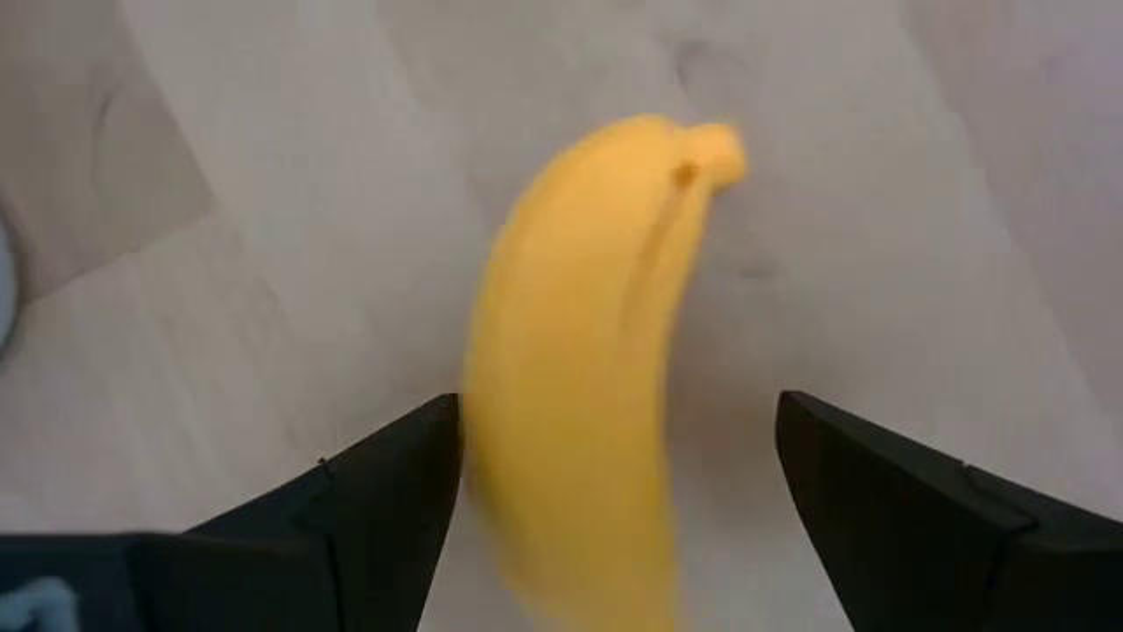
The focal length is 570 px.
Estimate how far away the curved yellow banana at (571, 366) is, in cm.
9.9
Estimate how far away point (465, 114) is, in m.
0.118
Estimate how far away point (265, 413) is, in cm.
11.6
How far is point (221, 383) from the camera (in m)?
0.116
